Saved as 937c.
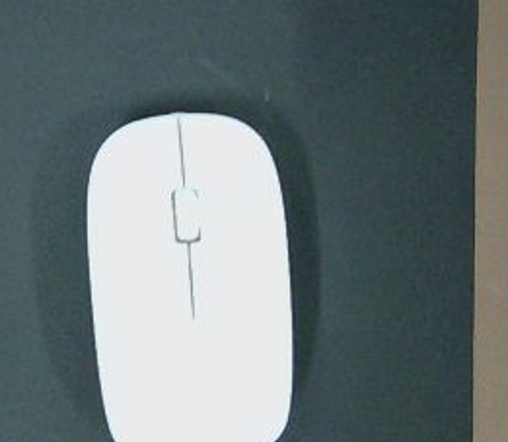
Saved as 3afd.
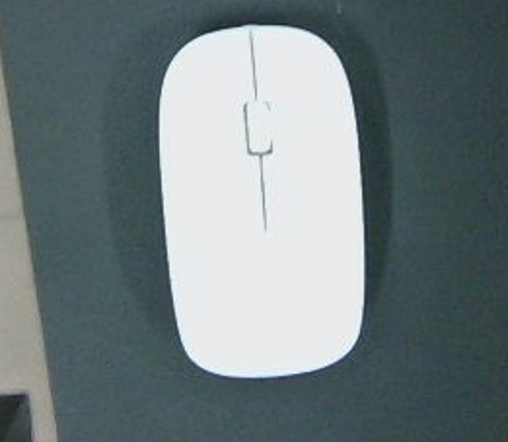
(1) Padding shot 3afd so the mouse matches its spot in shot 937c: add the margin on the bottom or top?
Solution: top
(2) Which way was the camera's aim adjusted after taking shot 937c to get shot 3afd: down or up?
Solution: down
